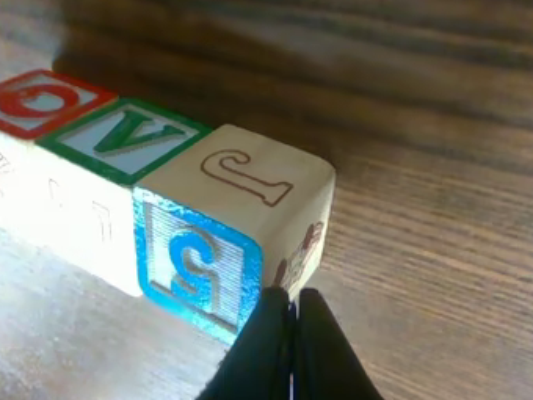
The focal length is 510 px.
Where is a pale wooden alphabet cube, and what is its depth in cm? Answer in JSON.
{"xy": [232, 206], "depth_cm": 9.5}
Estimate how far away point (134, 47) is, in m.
0.13
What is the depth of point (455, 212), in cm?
10.0
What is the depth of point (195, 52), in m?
0.12
